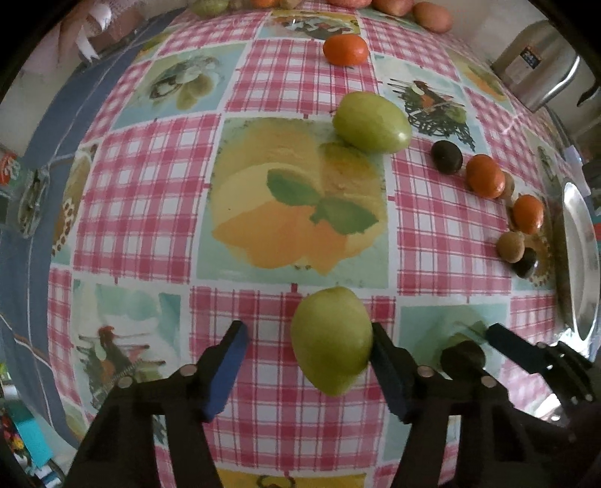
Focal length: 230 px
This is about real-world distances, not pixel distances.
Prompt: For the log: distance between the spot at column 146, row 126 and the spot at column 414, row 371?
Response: 9.1 inches

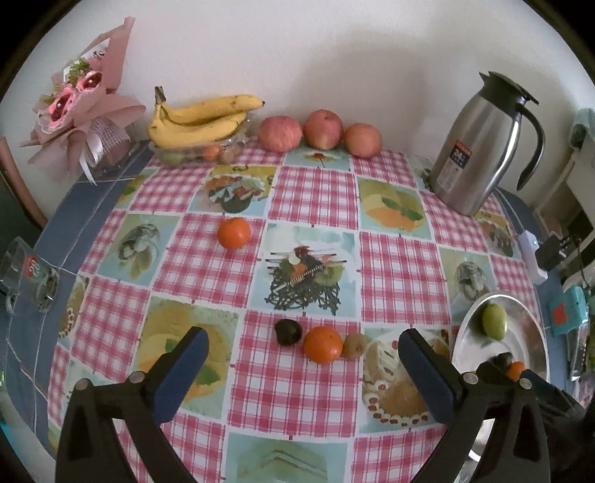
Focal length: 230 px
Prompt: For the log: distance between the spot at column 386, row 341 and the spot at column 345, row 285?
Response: 3.0 inches

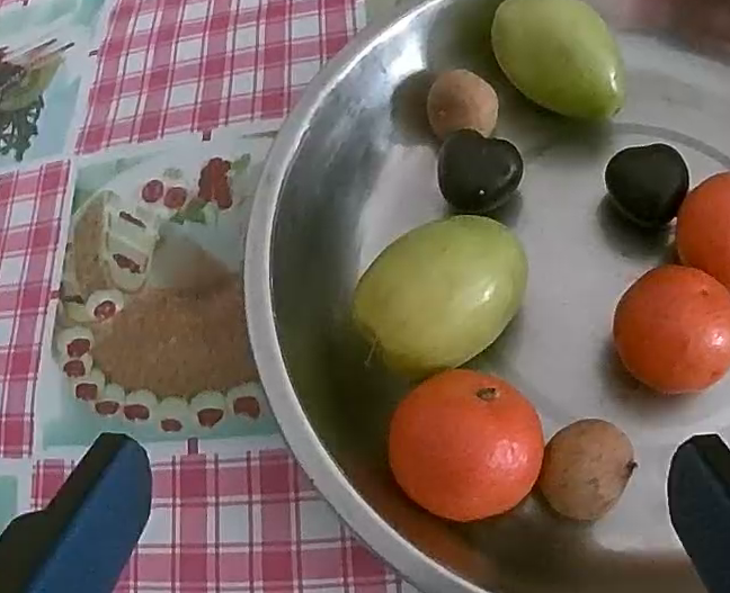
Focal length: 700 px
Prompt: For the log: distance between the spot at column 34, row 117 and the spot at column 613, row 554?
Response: 11.0 inches

